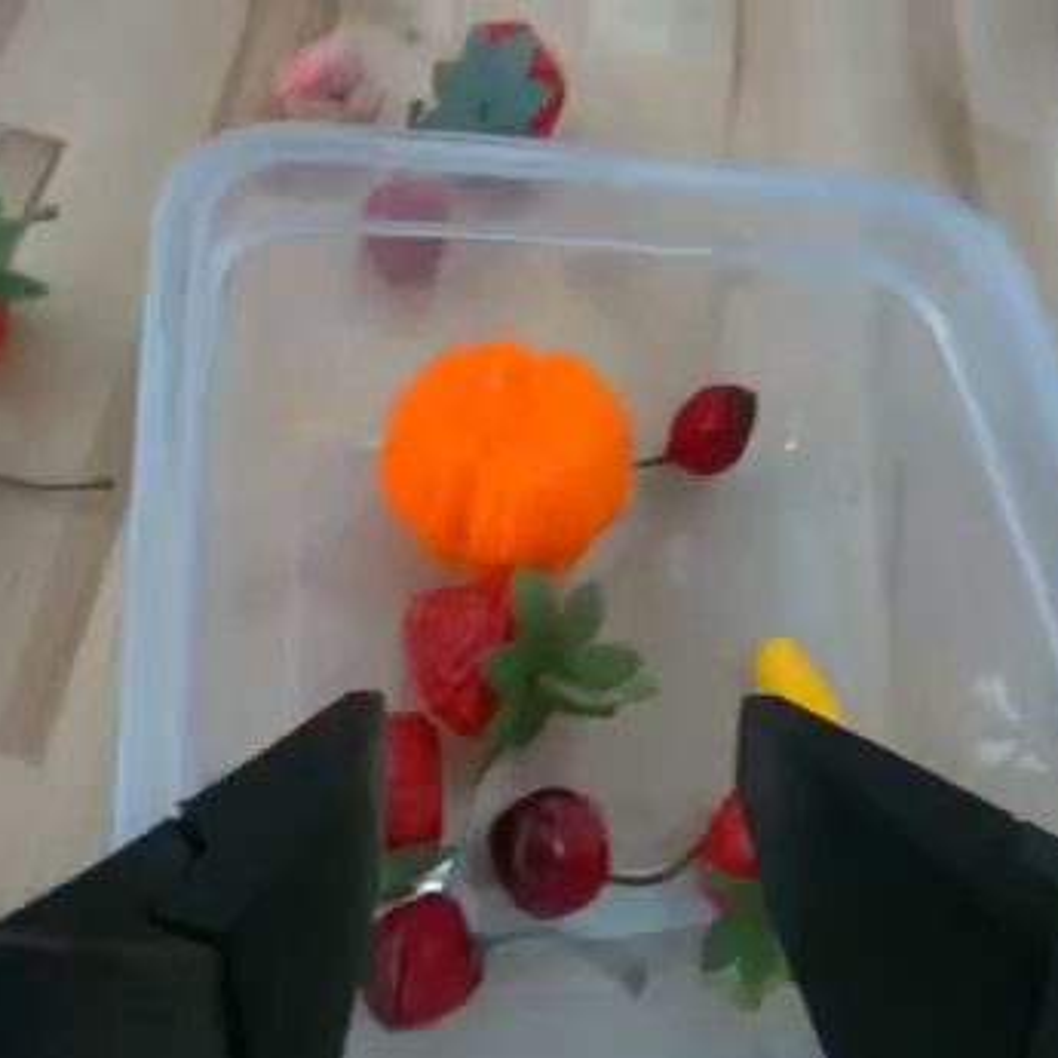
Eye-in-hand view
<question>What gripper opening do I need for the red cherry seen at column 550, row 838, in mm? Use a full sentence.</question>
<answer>The physical width of the red cherry seen at column 550, row 838 comes out to 21 millimetres.</answer>
